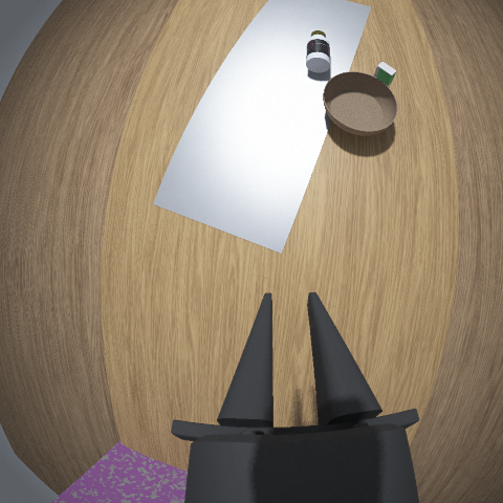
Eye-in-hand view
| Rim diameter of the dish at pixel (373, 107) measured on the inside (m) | 0.121 |
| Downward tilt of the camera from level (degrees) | 78 |
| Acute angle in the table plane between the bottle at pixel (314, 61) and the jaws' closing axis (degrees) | 84 |
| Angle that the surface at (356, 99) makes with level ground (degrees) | 0 |
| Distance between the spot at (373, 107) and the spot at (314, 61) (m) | 0.133 |
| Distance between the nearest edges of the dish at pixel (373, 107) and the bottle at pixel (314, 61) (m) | 0.038 |
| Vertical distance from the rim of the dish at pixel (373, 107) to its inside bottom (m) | 0.036 |
